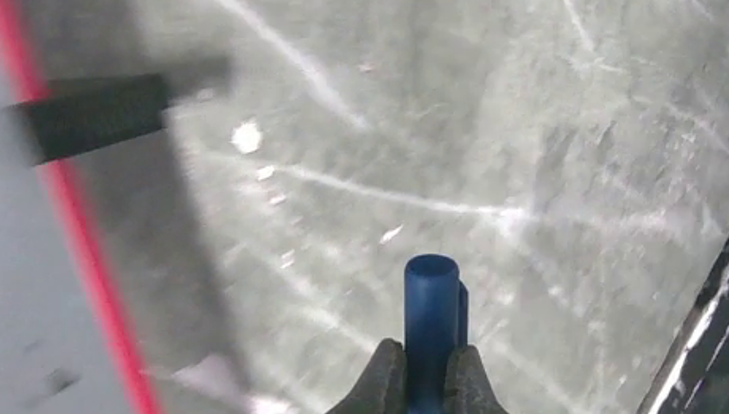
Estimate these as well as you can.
Q: Estimate depth: the spot at pixel (498, 346).
A: 19.9 cm
Q: How far does the spot at pixel (200, 371) lie from the point of view of this shot?
A: 22.1 cm
Q: Please give distance of the spot at pixel (200, 371) from the spot at pixel (49, 129).
A: 9.2 cm
Q: the depth at the spot at pixel (106, 308)?
A: 18.4 cm
